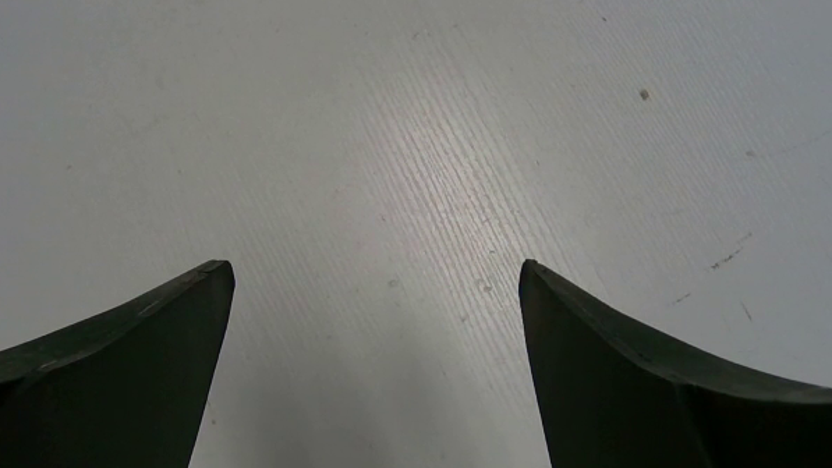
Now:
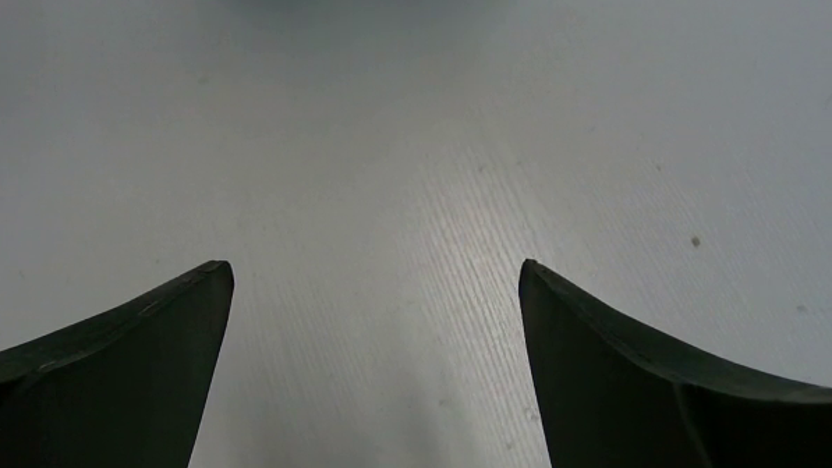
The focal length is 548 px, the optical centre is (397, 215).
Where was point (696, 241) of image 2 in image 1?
[644, 94]
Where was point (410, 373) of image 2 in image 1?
[356, 257]
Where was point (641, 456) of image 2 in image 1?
on the gripper
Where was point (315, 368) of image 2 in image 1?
[256, 262]
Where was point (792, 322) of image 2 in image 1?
[741, 168]
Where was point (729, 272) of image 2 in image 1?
[679, 123]
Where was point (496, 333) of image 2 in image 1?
[443, 207]
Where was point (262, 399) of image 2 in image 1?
hidden
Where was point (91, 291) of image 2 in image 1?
[1, 208]
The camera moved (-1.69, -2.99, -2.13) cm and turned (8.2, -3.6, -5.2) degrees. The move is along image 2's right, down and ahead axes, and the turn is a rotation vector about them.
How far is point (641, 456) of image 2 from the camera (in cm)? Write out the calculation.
Match in image 1: it moves with the camera, so can't triangulate
Depth: about 7.8 cm
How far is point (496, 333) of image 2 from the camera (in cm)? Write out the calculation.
Match in image 1: (443, 207)
Lens distortion: small
Without the rotation = (443, 207) rotated by (-8.2, 3.6, 5.2) degrees = (475, 292)
Disparity in y = 292 - 333 = -41 px
Pixels from centre = 292 - 215 = 77 px
Depth = (focal length * move down - pixels from centre * move ahead) / disparity = (548 * (-2.99) - 77 * (-2.13)) / (-41) = (-1638.52 - (-164.01)) / (-41) = -1474.51 / (-41) = 36.0 cm
